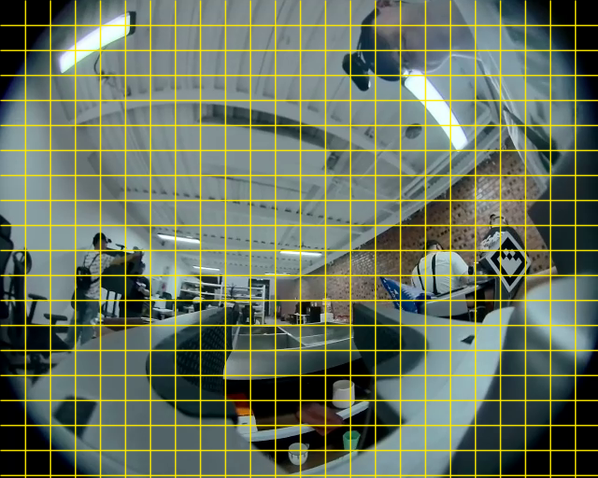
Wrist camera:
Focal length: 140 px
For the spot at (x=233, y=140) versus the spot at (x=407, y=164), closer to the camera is the spot at (x=233, y=140).
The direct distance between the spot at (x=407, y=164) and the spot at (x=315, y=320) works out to 4.79 m.
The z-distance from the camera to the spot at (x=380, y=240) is 2.89 m.
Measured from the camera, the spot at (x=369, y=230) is 3.25 m away.
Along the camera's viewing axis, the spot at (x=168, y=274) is 3.53 m out.
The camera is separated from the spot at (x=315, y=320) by 4.27 m.
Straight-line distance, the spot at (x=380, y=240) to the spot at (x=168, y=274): 6.14 m.
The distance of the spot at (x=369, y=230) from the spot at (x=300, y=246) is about 2.11 m.
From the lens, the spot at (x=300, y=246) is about 4.43 m away.
